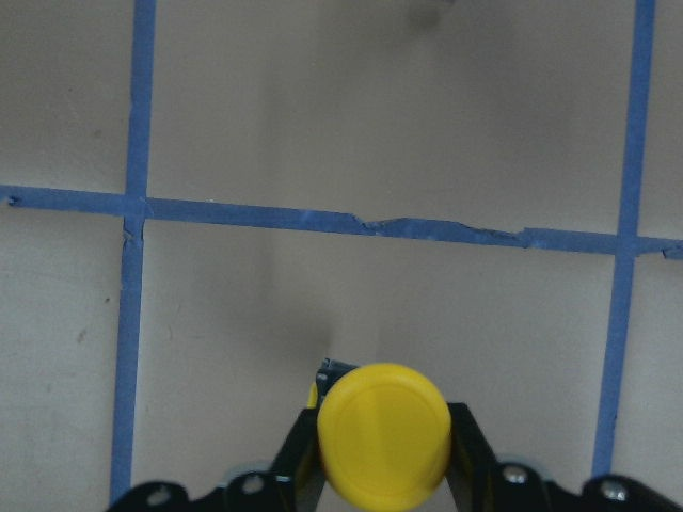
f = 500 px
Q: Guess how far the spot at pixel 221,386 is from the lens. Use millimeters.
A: 243 millimeters
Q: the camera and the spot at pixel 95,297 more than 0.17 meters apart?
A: yes
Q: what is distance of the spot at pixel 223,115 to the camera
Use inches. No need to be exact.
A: 9 inches
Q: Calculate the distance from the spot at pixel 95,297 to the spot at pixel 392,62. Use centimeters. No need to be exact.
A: 18 centimeters
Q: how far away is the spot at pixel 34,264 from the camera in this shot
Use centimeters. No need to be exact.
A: 24 centimeters
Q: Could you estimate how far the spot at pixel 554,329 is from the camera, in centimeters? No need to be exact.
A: 25 centimeters
